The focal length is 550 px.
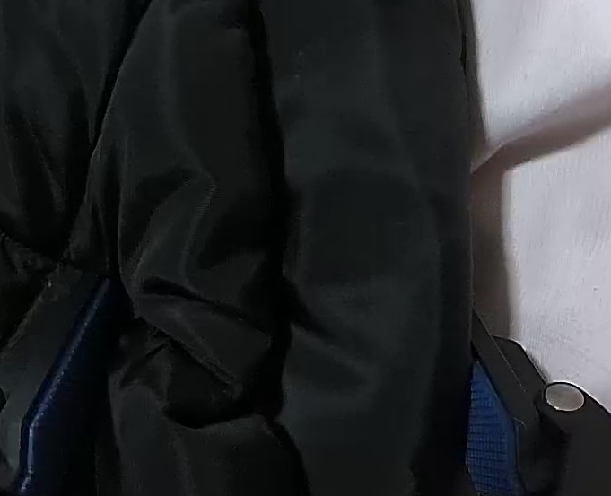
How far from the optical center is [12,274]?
106mm

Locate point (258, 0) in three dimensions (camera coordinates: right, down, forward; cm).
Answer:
(-0.9, -5.0, 10.5)

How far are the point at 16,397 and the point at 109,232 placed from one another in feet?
0.126

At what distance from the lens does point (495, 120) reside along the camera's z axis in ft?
0.301

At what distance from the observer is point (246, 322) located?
0.091m

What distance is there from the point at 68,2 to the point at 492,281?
0.320 ft

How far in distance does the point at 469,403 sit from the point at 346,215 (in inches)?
1.46

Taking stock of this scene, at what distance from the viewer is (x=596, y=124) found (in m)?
0.084

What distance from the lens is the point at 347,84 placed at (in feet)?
0.308

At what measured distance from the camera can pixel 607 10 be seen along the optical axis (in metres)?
0.086

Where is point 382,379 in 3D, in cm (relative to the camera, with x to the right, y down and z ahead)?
(1.2, 2.1, 8.5)

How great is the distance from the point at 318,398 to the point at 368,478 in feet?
0.052

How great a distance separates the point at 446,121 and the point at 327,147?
0.069ft

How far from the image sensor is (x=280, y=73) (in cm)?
10.0

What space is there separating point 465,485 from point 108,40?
10.4 cm

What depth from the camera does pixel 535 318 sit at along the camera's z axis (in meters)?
0.086

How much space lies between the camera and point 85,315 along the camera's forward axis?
9.0cm

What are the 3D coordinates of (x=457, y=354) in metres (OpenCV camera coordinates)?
(0.024, 0.017, 0.084)
